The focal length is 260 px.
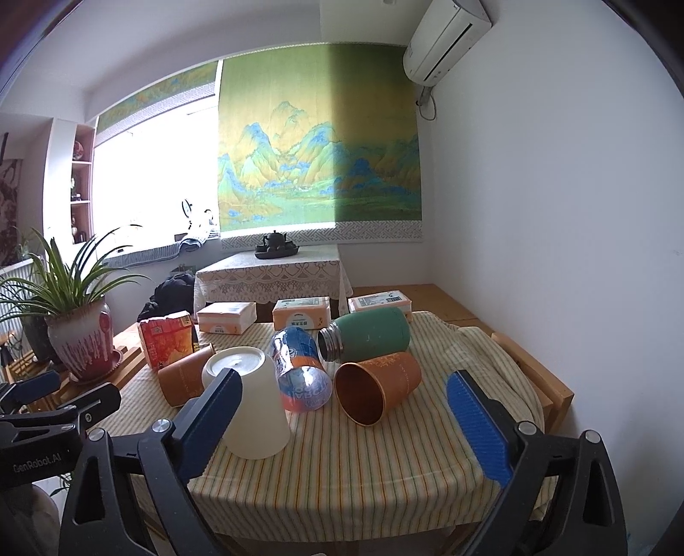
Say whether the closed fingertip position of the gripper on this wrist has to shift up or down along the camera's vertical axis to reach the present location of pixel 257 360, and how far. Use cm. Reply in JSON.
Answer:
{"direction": "down", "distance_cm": 2.1}

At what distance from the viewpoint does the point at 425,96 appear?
144.3 cm

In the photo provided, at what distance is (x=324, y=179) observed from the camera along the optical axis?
168.9 cm

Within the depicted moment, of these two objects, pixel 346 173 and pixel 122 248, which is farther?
pixel 122 248

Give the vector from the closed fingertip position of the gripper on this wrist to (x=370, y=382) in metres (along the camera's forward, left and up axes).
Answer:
(0.185, -0.032, -0.071)

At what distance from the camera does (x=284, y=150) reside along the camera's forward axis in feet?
5.284

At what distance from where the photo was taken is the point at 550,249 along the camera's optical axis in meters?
0.722

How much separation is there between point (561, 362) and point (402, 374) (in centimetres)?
82.7

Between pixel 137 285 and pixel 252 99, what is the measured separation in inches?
71.45

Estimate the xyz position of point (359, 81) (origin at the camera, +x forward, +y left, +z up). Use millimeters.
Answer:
(1447, -116, 1560)

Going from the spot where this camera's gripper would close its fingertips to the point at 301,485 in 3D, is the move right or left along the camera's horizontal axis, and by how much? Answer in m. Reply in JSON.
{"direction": "left", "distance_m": 0.039}

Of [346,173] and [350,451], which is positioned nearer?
[350,451]

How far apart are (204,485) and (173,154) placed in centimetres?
252.8

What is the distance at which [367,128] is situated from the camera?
1580 millimetres

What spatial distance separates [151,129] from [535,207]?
9.775 feet

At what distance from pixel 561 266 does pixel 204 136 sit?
2514 mm

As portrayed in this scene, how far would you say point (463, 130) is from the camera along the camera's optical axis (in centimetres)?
116.0

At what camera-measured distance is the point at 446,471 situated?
19.1 centimetres

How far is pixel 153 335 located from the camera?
332 mm

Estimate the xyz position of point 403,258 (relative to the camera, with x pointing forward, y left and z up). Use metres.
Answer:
(1.880, -0.440, 0.274)

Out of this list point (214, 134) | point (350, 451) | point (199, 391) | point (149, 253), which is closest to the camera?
point (350, 451)

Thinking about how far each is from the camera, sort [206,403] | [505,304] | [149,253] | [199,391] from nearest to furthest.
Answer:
[206,403]
[199,391]
[505,304]
[149,253]

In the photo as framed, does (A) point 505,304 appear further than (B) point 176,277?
No

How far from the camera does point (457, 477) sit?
0.585 feet

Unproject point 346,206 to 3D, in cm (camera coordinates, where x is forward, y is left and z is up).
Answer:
(175.2, -2.1, 61.9)

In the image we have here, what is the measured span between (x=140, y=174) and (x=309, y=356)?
2716 millimetres

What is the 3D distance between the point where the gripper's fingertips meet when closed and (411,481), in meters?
0.152
